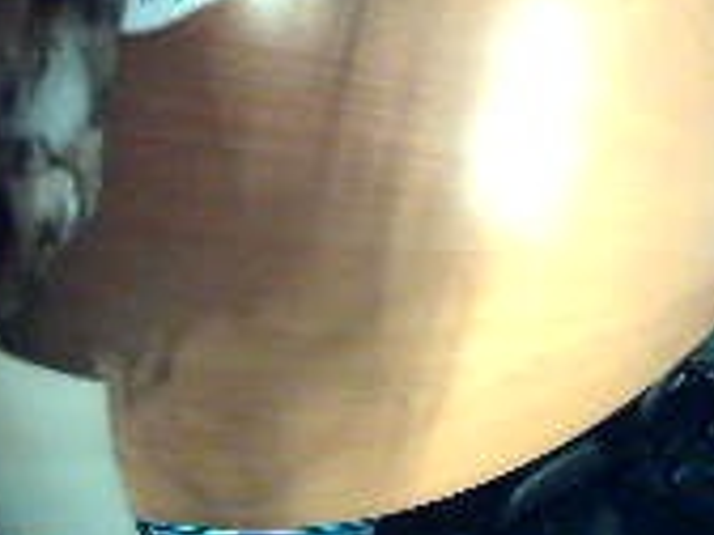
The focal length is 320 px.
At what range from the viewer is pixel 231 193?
9.3 centimetres

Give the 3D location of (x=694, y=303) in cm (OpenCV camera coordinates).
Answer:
(40.7, 8.2, 26.0)

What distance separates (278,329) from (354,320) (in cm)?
2.8

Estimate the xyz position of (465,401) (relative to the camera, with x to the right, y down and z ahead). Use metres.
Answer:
(0.055, 0.077, 0.169)

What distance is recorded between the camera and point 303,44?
7.7 cm

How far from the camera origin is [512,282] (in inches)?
5.38

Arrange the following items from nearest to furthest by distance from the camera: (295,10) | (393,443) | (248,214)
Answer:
(295,10) → (248,214) → (393,443)

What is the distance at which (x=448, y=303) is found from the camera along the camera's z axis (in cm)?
13.2

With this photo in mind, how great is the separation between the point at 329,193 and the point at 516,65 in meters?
0.083

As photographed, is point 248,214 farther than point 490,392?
No

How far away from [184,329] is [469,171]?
11.6 cm

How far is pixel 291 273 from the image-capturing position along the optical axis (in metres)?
0.110

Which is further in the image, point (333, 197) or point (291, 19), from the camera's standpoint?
point (333, 197)

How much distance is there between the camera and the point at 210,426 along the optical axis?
135 mm

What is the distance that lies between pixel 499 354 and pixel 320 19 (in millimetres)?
168

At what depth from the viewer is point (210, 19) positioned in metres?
0.069

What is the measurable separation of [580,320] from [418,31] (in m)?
0.187

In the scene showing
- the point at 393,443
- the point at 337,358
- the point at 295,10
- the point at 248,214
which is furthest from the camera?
the point at 393,443

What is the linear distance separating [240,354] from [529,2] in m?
0.172

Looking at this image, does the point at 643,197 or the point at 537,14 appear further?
the point at 643,197

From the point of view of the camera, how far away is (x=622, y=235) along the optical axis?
14.9cm

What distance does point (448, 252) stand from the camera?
12.0 centimetres

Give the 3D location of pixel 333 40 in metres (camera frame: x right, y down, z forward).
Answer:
(-0.010, -0.064, 0.077)
